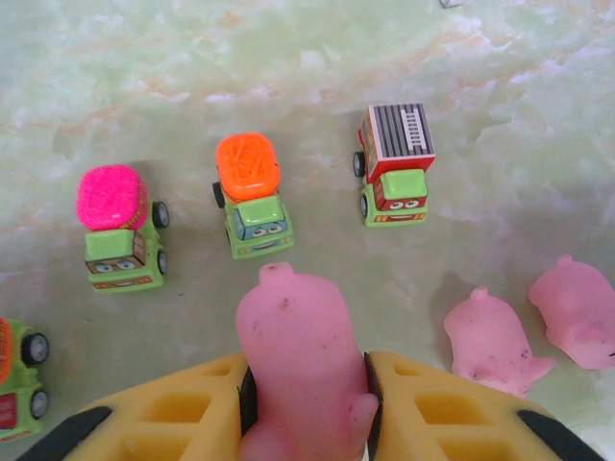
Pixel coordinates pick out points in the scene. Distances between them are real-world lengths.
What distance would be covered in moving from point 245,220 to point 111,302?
0.076 metres

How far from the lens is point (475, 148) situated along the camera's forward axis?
0.207 metres

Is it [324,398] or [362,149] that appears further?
[362,149]

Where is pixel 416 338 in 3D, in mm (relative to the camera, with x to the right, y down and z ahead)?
(50, 50, 174)

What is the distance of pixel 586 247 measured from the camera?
19.1 centimetres

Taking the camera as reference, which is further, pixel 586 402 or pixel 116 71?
pixel 116 71

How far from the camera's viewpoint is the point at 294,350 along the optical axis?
7.7 centimetres

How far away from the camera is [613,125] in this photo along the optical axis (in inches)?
8.47

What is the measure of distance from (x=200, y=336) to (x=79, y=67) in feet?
0.549

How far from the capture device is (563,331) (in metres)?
0.161

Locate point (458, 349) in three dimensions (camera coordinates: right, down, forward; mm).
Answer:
(63, 49, 156)

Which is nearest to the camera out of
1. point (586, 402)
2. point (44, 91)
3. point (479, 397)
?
point (479, 397)

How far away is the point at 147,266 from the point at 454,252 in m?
0.144

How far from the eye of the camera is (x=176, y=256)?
18.1 cm

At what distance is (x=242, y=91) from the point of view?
0.694 ft

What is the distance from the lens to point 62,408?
15.9cm

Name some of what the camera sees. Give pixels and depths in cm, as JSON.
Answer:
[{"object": "pale-pink pig", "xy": [293, 336], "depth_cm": 7.8}]

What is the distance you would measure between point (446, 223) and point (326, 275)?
68 mm
